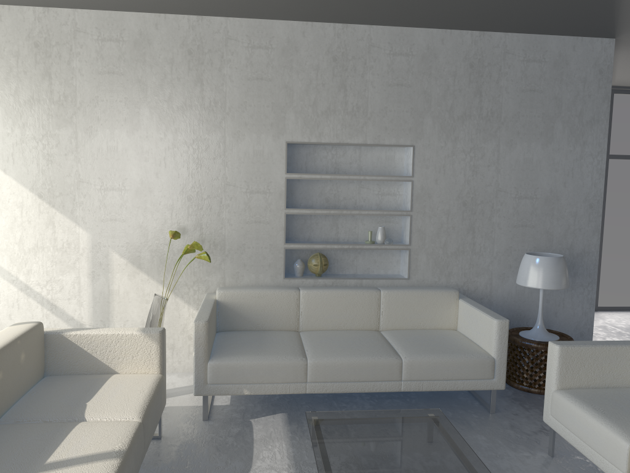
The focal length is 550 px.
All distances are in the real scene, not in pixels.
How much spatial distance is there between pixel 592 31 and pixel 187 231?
320cm

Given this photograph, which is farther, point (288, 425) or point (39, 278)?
point (39, 278)

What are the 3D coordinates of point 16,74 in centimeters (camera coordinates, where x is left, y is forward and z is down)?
(198, 363, -107)

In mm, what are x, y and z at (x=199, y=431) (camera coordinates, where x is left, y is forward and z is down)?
(645, 3034, 1083)

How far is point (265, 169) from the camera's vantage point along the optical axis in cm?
387

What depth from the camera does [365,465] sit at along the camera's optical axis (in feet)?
7.68

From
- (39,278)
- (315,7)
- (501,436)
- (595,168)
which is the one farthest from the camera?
(595,168)

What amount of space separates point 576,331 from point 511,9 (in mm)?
2448

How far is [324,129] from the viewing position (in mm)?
3883

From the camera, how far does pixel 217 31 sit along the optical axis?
3.74 meters

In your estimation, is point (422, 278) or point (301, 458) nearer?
point (301, 458)

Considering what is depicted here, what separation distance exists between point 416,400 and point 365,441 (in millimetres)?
1082

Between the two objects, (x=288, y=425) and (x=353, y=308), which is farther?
(x=353, y=308)

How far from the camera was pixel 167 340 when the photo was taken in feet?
12.8

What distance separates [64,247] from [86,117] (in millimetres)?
900

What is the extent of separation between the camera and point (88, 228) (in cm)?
378

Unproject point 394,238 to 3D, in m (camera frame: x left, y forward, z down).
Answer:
(-0.61, 4.24, 0.02)

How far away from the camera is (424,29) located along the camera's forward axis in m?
3.89

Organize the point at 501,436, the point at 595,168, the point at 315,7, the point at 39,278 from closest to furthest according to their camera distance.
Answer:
the point at 501,436 < the point at 315,7 < the point at 39,278 < the point at 595,168

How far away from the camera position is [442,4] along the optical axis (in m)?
3.37

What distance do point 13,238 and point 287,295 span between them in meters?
1.91

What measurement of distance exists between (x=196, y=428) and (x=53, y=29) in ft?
8.97

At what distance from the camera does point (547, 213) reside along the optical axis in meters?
4.13
